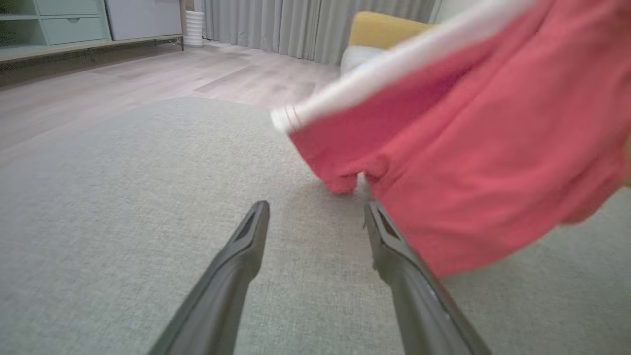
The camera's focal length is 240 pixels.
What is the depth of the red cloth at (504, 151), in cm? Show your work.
True size ~ 12.3 cm
Opposite edges: (453, 55), (547, 231)
Size in the image = sqrt((547 - 453)**2 + (231 - 55)**2) = 200 px
Depth = focal length * true size / size in the image = 240 * 12.3 / 200 = 14.8 cm
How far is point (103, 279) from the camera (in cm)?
14.6
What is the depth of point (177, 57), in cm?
219.6
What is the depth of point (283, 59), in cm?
301.4
